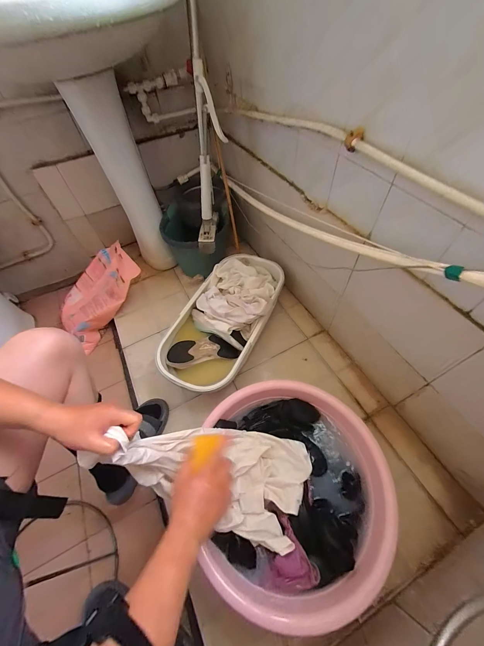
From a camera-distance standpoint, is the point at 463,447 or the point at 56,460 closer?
the point at 463,447

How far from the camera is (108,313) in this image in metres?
0.952

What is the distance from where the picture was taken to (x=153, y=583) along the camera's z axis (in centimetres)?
29.8

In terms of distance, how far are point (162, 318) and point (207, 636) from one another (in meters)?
0.829

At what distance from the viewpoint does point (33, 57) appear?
43.8cm

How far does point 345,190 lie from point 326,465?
0.632 metres

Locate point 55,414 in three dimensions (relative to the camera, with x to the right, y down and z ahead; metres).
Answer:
(-0.257, 0.126, 0.348)

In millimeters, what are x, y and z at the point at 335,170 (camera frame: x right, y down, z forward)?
(214, -348, 574)

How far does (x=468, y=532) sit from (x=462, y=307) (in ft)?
1.754

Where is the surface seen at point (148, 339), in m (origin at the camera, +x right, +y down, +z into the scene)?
(-0.347, 0.062, 0.932)

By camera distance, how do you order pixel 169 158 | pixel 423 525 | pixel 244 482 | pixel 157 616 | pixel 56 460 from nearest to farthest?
pixel 157 616 → pixel 244 482 → pixel 423 525 → pixel 56 460 → pixel 169 158

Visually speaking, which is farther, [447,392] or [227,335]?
[227,335]

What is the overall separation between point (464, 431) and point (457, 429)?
1.2 cm

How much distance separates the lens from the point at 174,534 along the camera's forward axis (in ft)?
1.147

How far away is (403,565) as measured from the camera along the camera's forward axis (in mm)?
562

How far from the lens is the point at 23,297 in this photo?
46.15 inches

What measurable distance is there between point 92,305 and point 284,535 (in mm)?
955

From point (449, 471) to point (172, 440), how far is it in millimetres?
688

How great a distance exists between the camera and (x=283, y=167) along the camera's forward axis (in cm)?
79.4

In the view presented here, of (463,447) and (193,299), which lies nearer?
(463,447)

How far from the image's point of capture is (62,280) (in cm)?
117.1

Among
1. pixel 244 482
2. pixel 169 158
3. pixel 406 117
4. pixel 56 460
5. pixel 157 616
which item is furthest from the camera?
pixel 169 158

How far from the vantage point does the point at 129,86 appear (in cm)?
82.0
